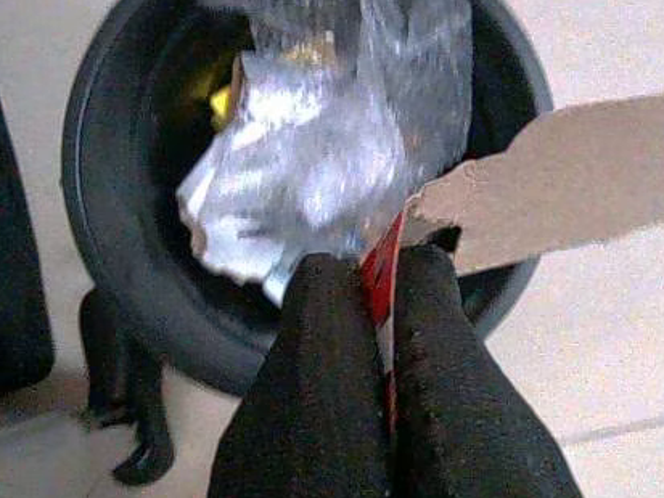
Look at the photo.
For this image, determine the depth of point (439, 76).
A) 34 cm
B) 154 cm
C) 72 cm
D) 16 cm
A) 34 cm
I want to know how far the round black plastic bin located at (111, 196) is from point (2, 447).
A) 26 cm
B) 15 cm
B) 15 cm
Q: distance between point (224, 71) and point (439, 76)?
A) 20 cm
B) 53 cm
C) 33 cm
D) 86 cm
A) 20 cm
